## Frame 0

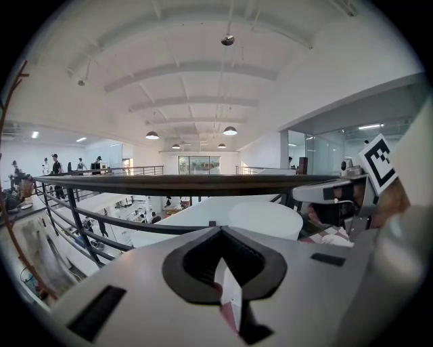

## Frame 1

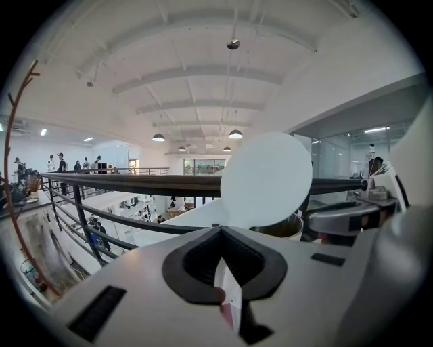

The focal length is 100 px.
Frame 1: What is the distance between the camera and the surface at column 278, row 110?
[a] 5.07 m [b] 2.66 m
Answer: b
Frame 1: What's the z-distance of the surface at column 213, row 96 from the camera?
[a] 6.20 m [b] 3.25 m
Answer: b
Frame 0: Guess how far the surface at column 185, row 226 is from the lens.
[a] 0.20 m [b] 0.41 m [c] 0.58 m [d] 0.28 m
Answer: b
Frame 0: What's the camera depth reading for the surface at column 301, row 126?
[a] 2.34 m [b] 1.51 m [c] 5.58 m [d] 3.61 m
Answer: a
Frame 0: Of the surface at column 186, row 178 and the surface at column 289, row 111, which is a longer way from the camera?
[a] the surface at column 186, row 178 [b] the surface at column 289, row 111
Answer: b
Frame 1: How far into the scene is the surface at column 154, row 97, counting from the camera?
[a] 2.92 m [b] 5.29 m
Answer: a
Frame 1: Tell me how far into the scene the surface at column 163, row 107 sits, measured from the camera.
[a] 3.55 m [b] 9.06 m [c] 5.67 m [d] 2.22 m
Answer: a
